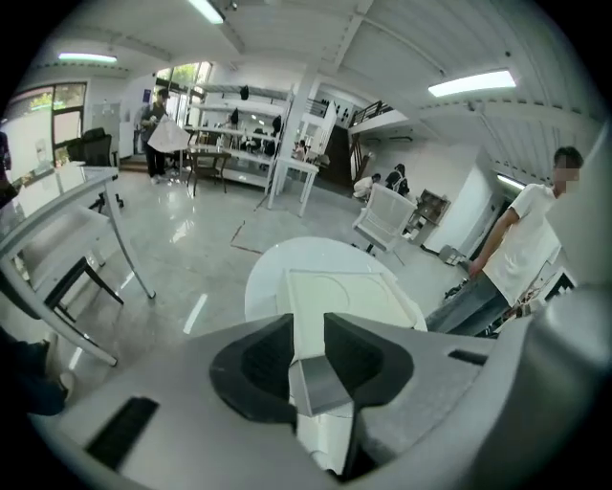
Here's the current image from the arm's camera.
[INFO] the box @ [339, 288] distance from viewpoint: 0.8 feet
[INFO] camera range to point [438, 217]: 9.4 feet
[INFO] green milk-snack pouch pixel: No green milk-snack pouch in this image
